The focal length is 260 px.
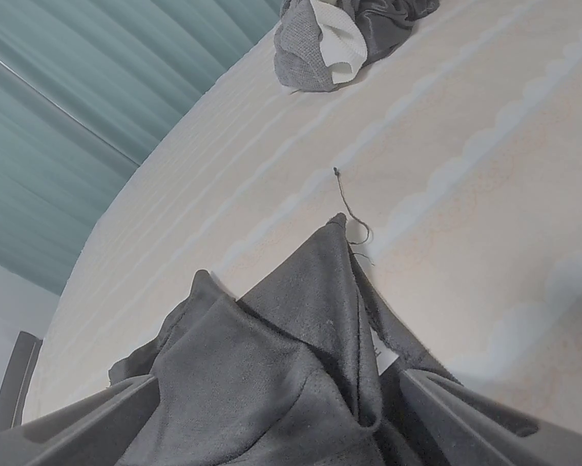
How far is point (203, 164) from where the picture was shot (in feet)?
1.33

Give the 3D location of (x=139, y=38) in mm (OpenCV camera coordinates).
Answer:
(-784, -1045, 1094)

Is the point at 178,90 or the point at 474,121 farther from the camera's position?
the point at 178,90

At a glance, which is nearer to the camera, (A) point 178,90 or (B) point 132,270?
(B) point 132,270

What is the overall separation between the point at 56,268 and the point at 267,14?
97.79 inches

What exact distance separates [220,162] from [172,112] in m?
1.34

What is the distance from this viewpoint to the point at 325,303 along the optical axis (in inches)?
5.00

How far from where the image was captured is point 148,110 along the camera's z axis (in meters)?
1.34

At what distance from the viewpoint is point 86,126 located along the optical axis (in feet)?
4.16

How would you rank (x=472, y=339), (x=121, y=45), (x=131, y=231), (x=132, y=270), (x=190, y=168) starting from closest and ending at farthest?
(x=472, y=339) < (x=132, y=270) < (x=190, y=168) < (x=131, y=231) < (x=121, y=45)

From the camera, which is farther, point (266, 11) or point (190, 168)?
point (266, 11)

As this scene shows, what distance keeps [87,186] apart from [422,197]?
6.583 ft

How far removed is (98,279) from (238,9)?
145.4cm

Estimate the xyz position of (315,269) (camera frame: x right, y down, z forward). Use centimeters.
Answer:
(1.3, 1.9, 14.0)

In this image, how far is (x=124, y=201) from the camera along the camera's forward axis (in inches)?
32.82

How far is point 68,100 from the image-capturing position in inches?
45.07

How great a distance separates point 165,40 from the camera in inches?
45.04

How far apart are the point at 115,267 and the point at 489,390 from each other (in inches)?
22.24

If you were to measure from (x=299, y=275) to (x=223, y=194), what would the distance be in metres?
0.18

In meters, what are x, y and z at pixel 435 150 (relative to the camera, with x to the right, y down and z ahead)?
(0.085, -0.048, 0.144)

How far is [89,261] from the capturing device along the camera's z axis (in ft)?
2.44

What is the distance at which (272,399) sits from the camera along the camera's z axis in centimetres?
10.8

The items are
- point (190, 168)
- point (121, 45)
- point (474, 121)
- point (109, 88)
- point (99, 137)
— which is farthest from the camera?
point (99, 137)
